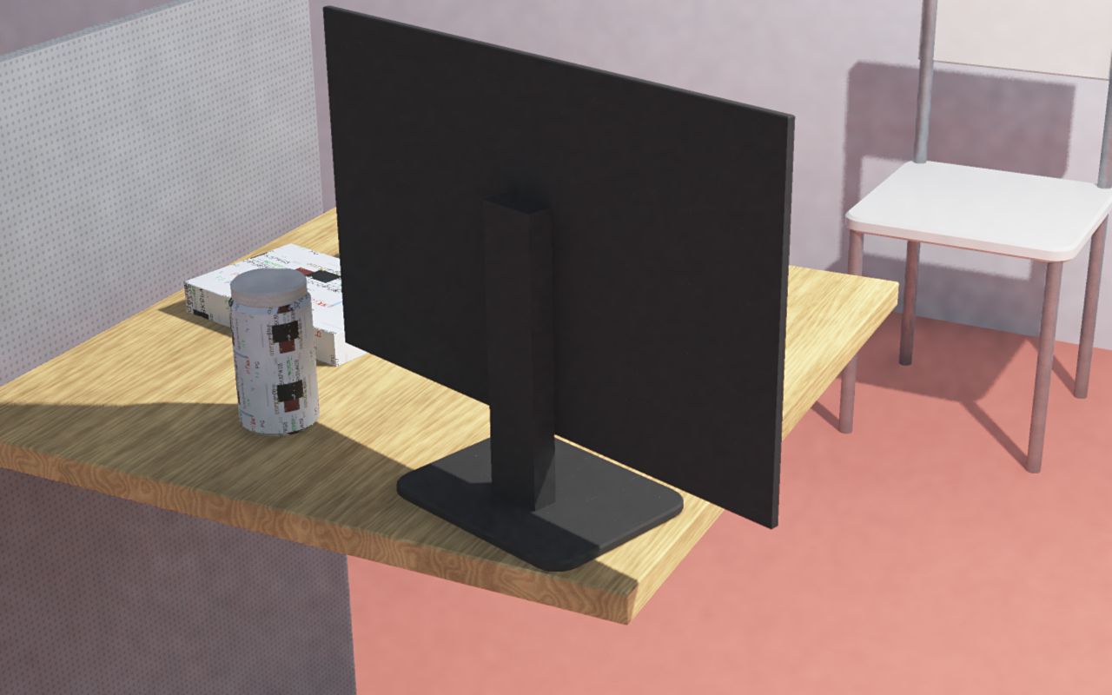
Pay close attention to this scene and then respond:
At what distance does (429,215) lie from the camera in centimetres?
153.8

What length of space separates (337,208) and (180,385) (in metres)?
0.287

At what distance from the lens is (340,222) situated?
64.56 inches

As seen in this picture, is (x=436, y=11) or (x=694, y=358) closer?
(x=694, y=358)

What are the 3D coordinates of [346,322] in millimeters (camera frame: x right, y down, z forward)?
(-201, -24, 1680)

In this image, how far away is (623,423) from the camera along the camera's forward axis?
143.2cm

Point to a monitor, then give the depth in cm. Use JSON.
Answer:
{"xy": [565, 280], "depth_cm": 143.3}

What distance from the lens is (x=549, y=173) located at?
1.409 metres

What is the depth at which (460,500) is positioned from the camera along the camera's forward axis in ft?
5.013

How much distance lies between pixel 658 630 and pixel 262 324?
4.625 ft

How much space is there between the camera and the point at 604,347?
1.422 meters

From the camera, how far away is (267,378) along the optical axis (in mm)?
1642

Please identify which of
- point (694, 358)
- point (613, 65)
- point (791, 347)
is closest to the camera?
point (694, 358)

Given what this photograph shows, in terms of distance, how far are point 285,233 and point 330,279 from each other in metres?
0.372

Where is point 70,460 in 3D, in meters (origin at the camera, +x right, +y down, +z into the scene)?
(-0.454, 0.106, 1.637)

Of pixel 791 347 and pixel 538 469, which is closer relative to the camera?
pixel 538 469

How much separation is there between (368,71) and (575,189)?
262 mm

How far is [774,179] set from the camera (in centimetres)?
124.0
